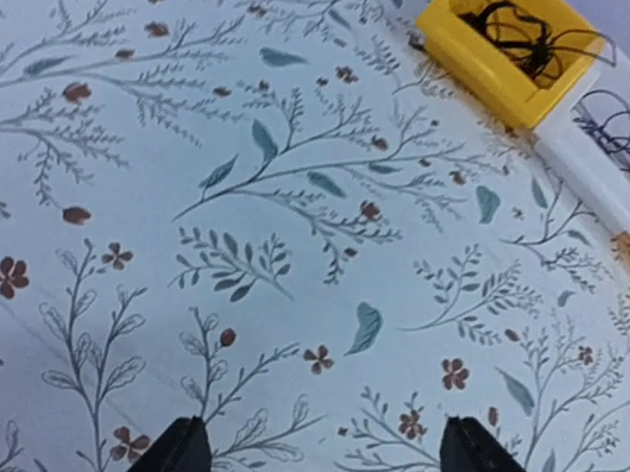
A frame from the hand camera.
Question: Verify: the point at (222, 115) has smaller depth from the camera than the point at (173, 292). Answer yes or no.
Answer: No

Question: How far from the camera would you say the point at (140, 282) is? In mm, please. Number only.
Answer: 182

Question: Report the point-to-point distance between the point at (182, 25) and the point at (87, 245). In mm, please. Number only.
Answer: 164

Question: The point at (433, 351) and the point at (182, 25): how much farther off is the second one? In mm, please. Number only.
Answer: 56

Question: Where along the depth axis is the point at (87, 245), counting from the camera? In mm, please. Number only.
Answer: 181

